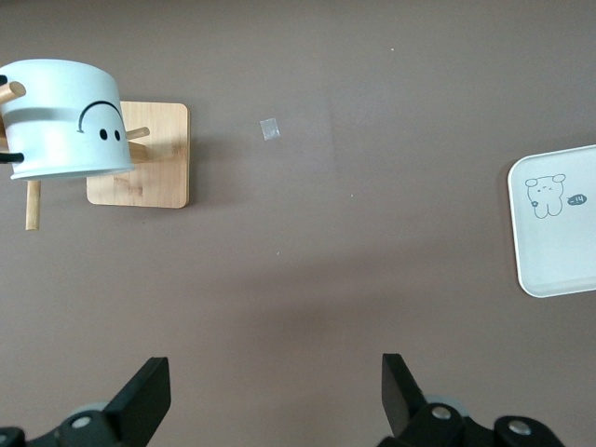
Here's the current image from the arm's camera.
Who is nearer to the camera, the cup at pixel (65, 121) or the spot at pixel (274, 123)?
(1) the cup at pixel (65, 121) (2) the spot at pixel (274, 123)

1

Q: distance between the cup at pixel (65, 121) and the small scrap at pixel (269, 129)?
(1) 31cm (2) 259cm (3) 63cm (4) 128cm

1

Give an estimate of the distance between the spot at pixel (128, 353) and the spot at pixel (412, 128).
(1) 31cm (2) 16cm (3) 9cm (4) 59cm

4

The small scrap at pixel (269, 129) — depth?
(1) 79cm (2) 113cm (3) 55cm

3

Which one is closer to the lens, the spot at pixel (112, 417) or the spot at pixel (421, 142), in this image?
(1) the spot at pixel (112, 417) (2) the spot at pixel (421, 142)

1

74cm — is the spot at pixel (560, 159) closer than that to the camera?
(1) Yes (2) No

1

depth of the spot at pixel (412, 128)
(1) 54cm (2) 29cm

1

